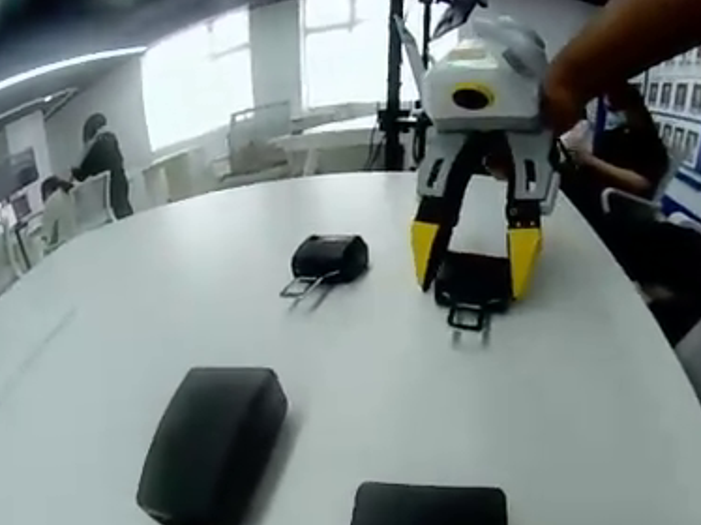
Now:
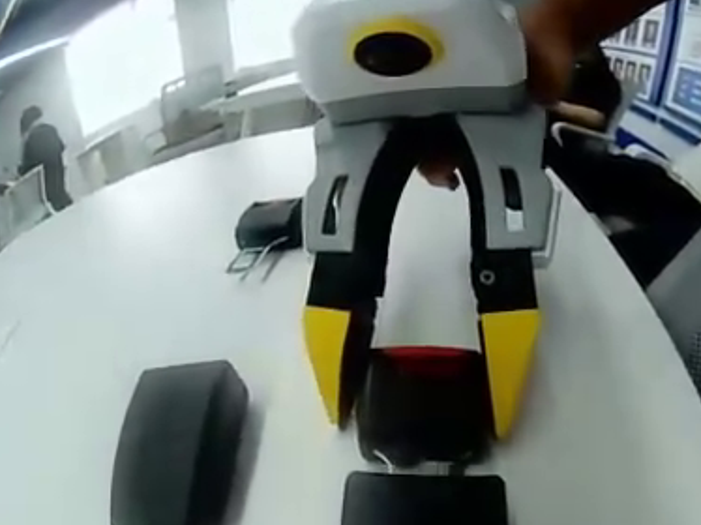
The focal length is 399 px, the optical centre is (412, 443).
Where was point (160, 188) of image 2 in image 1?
[221, 212]
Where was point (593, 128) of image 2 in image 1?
[640, 194]
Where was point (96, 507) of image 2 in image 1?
[122, 489]
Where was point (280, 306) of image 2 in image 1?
[324, 335]
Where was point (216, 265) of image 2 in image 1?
[271, 288]
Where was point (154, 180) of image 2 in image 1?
[217, 204]
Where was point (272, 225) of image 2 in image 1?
[327, 258]
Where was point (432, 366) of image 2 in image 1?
moved
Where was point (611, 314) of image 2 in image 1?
[640, 368]
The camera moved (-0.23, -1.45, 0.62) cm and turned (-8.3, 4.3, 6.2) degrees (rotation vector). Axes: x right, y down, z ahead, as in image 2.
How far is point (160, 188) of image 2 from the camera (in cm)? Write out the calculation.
In image 1: (221, 212)
Lens distortion: too large to triangulate
Estimated depth ~ 37.6 cm
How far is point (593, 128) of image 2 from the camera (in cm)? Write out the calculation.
In image 1: (640, 194)
Lens distortion: too large to triangulate
Estimated depth ~ 124.1 cm
